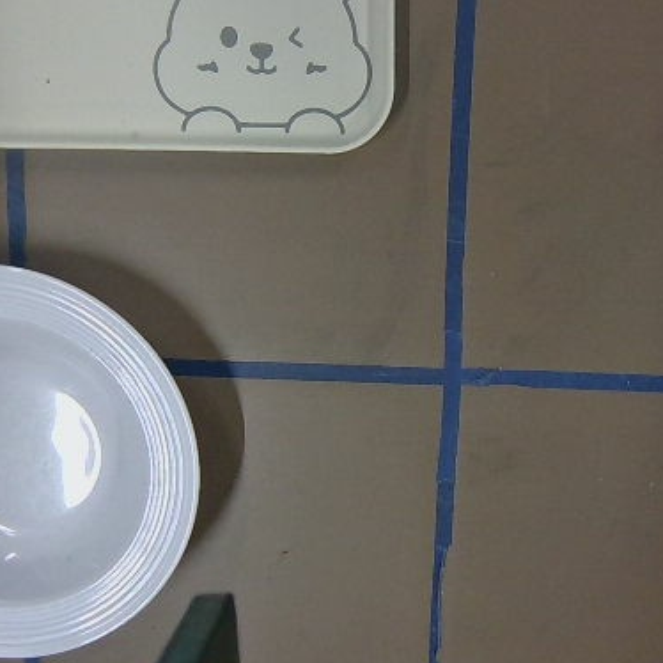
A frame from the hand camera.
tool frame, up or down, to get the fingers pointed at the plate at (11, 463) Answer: down
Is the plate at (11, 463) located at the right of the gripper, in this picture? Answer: no
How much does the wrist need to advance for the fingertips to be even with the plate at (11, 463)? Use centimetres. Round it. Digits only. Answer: 31
